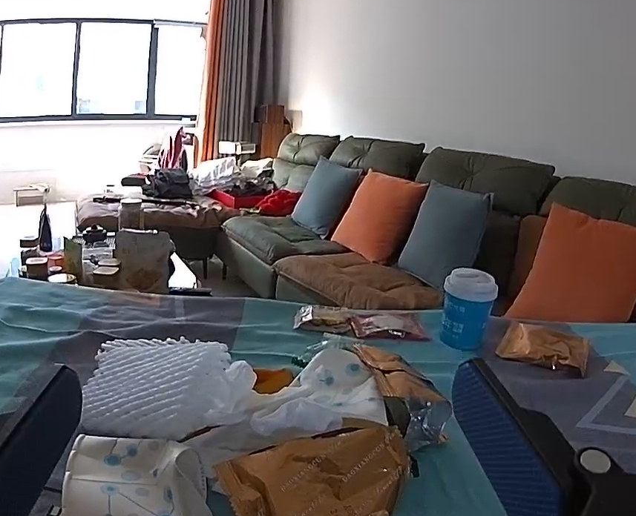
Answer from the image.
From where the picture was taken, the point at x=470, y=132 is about 210 cm away.
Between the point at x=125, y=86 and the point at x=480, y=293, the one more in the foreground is the point at x=480, y=293.
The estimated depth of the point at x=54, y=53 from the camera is 400 cm.
